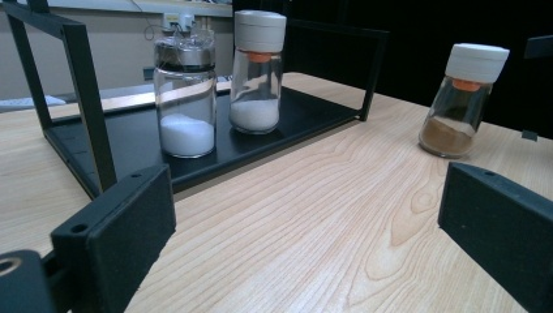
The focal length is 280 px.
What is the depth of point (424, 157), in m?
0.388
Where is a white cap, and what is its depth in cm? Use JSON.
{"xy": [478, 63], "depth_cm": 32.6}
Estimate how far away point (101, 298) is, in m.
0.060
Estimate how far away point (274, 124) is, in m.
0.390
